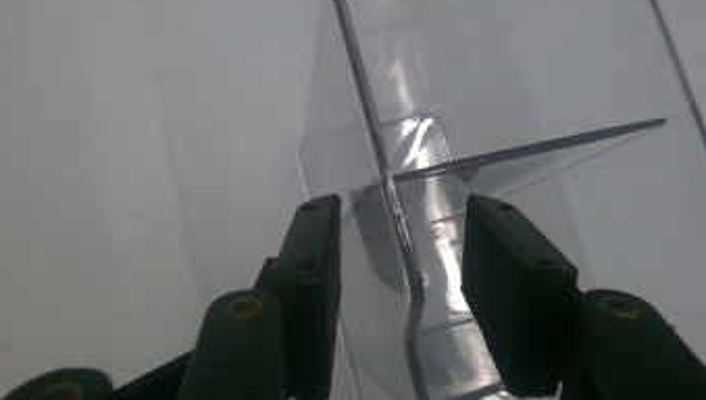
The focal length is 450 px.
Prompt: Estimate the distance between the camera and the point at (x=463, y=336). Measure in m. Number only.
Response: 0.17

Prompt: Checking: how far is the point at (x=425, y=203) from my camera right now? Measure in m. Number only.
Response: 0.18

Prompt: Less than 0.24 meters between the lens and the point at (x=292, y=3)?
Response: Yes.

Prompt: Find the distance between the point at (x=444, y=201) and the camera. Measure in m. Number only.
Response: 0.18

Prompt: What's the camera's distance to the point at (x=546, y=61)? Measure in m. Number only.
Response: 0.21

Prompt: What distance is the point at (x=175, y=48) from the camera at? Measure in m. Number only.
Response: 0.17

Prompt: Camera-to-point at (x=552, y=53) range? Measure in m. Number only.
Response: 0.21

